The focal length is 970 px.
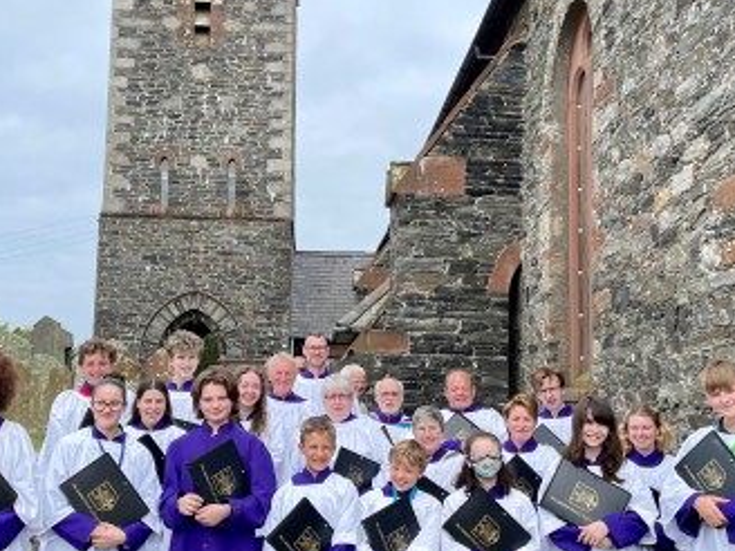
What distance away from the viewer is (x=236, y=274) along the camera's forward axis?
22.8m

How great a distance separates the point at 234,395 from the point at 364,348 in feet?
20.5

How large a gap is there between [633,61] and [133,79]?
57.3 feet

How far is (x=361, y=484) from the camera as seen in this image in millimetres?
5746

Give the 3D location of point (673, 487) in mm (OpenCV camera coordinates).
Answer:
(1491, 1035, 4772)

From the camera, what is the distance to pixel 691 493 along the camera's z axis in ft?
15.2

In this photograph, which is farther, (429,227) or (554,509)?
(429,227)

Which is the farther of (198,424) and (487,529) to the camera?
(198,424)

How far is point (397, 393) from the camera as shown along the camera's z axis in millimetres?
6720

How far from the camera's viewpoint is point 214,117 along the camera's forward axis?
76.2ft

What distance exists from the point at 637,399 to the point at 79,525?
452 centimetres

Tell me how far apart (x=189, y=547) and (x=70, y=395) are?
69.9 inches

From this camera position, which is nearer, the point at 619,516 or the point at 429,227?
the point at 619,516

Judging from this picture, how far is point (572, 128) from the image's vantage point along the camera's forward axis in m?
10.3

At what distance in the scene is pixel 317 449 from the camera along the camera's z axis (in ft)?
15.6

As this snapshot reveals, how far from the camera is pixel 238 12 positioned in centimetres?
2368

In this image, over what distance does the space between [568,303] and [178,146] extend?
14658mm

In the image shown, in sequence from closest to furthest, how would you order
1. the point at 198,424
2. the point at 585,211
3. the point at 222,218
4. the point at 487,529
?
the point at 487,529 → the point at 198,424 → the point at 585,211 → the point at 222,218

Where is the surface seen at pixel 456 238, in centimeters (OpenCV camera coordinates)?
(107, -44, 1180)

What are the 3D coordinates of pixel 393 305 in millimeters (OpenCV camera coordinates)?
(303, 364, 11600)

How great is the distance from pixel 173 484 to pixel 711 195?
12.3 feet

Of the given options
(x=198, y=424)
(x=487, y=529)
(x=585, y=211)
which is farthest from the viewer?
(x=585, y=211)

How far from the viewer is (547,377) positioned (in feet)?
22.1
